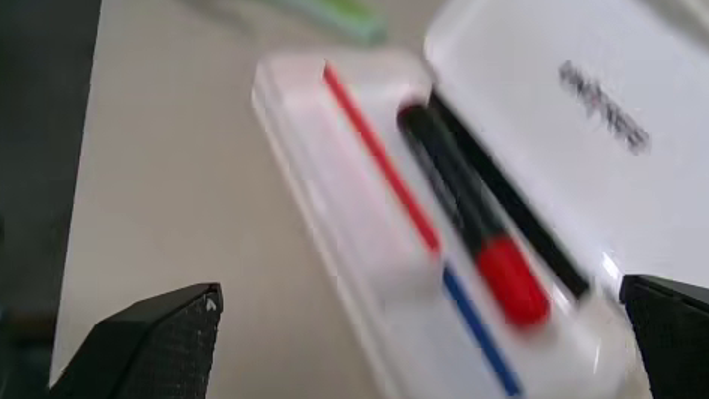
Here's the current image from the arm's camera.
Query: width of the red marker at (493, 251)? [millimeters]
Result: About 18 millimeters.
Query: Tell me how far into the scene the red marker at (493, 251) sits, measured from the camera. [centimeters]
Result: About 24.5 centimeters.
